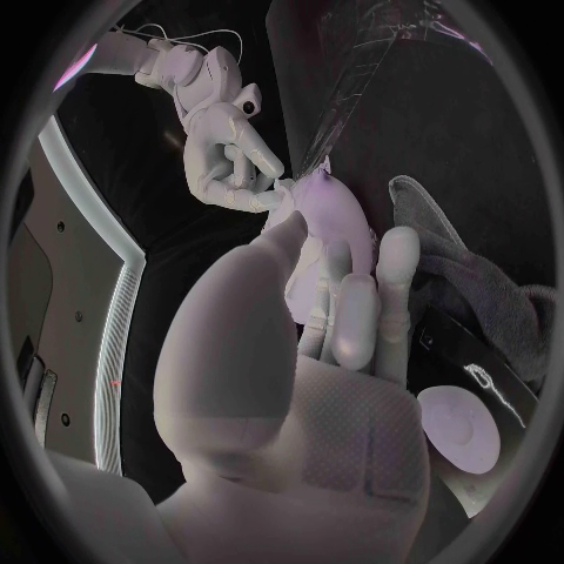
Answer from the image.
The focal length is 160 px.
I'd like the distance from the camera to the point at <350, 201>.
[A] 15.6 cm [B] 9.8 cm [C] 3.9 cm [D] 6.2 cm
A
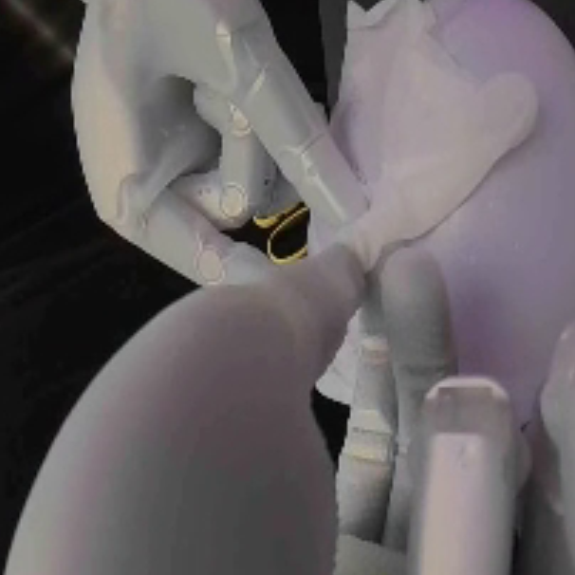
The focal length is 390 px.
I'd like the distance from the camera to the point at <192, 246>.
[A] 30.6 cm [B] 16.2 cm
B
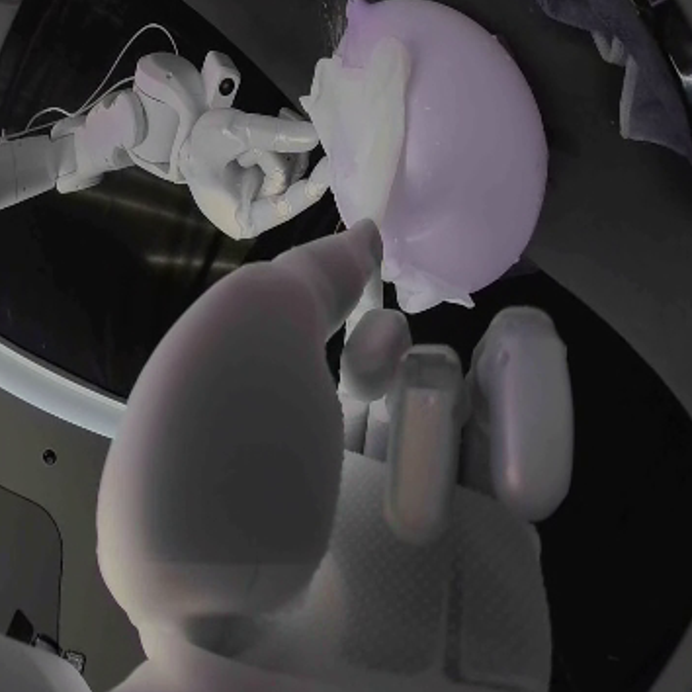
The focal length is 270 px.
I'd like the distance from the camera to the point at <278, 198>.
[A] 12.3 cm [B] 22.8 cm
B
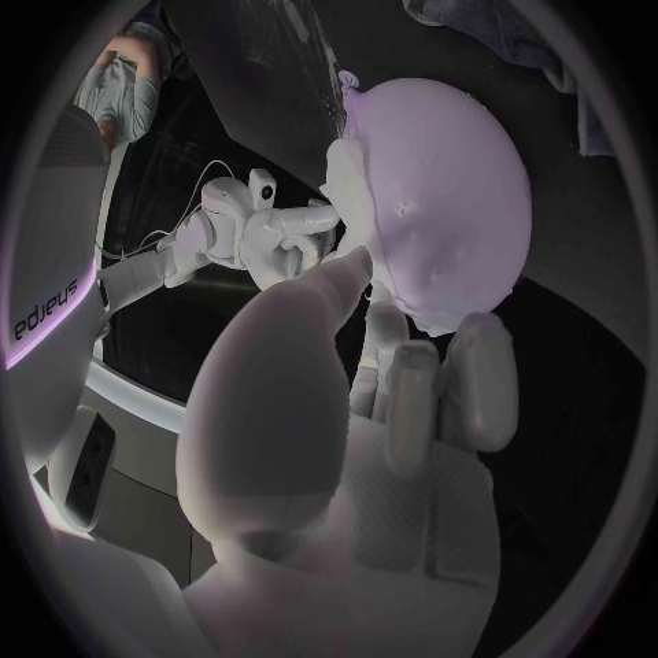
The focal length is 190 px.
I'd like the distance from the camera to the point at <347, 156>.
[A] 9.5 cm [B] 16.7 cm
A
